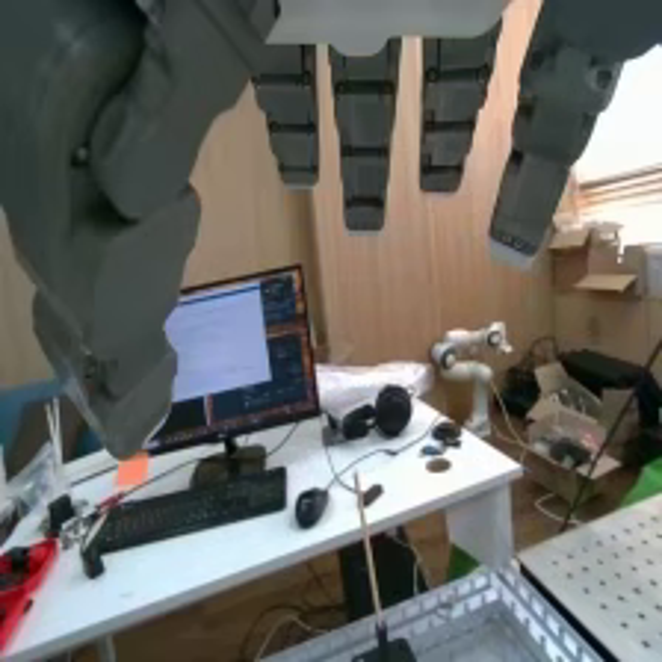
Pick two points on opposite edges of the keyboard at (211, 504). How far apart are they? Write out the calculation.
Actual span ≈ 42.7 cm
Edges: (99, 532), (286, 486)
Span in pixels = √((286 - 99)² + (532 - 486)²) = 193 px
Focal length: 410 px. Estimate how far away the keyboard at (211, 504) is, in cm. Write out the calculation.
Distance from the camera = focal length × actual span / span in pixels = 410 × 42.7 / 193 = 90.7 cm
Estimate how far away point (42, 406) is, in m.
2.103
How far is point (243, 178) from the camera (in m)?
2.589
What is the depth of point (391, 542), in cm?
122.4
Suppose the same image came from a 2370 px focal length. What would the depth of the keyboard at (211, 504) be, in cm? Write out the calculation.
Distance from the camera = focal length × actual span / span in pixels = 2370 × 42.7 / 193 = 524.3 cm
